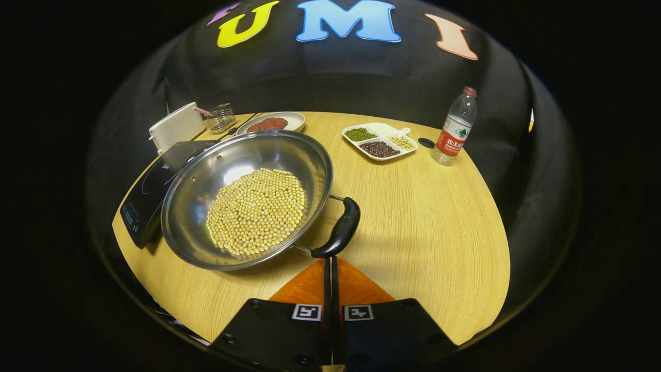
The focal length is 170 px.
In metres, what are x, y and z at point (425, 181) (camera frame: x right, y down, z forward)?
(0.191, -0.021, 0.297)

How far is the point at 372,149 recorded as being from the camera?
354mm

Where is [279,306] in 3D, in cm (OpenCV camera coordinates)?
(-2.7, 6.9, 6.3)

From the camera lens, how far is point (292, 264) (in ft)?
0.620

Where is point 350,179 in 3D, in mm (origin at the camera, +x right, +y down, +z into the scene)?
(35, -24, 306)

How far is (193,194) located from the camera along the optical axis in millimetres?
223

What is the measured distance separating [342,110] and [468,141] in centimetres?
53.5

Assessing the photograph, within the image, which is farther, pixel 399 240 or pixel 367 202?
pixel 367 202

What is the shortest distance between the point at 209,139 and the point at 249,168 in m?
0.352

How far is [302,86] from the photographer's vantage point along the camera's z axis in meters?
0.500

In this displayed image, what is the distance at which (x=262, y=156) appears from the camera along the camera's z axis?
30.1 centimetres

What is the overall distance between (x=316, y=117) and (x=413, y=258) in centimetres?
54.5

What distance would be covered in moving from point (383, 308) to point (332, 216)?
18.9cm

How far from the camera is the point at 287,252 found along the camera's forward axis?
0.662 feet

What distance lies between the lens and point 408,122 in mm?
523

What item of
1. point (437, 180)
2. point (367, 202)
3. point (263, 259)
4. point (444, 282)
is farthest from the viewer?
point (437, 180)

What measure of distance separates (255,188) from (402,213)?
249 mm

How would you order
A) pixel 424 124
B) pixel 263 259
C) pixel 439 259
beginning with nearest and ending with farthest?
pixel 263 259 → pixel 439 259 → pixel 424 124

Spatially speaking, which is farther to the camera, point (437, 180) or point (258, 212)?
point (437, 180)

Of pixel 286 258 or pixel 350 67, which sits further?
pixel 350 67

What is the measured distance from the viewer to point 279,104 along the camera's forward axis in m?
0.574

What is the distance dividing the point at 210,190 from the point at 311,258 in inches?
9.11

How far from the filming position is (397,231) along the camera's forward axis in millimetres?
223
